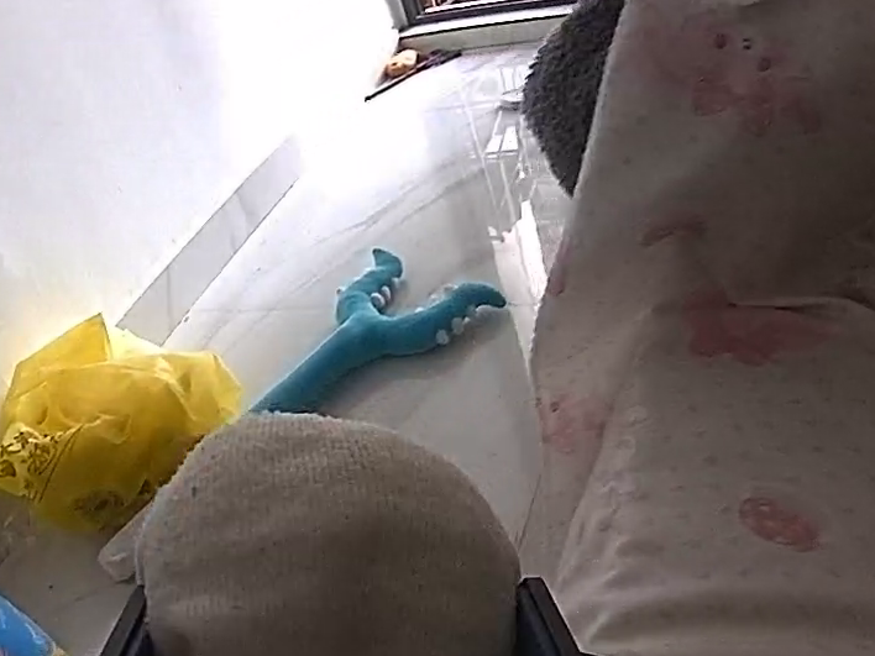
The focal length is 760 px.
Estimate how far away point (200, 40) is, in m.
1.340
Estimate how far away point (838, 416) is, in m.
0.220
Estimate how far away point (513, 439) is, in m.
0.869
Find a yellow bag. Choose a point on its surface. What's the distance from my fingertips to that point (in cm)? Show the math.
Where the fingertips would meet: at (343, 607), depth ≈ 12.9 cm
Yellow bag: at (103, 415), depth ≈ 91.7 cm
Ahead = object depth - fingertip depth = 91.7 - 12.9 = 78.8 cm
Right of the fingertips ≈ -29.3 cm
Down from the fingertips ≈ -1.5 cm
Distance = √(ahead² + right² + down²) = √(78.8² + (-29.3)² + (-1.5)²) = 84.1 cm
